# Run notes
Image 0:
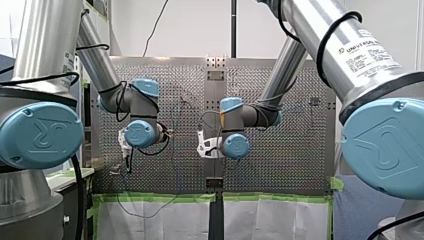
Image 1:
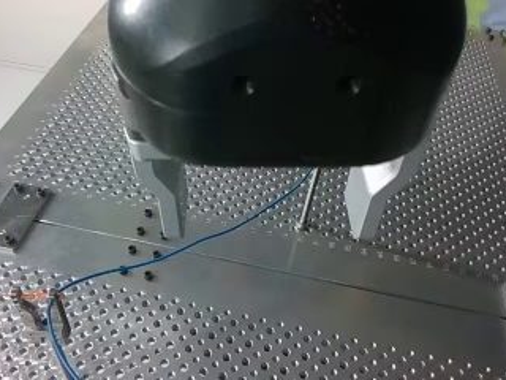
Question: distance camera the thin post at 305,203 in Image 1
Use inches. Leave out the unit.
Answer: 23.3

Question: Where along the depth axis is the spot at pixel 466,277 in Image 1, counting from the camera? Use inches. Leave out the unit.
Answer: 23.3

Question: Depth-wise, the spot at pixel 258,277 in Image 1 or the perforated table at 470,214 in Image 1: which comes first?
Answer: spot at pixel 258,277 in Image 1

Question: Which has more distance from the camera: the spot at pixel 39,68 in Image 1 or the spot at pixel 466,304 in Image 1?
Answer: spot at pixel 39,68 in Image 1

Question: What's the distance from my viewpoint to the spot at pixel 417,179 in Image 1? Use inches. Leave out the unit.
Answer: 27.8

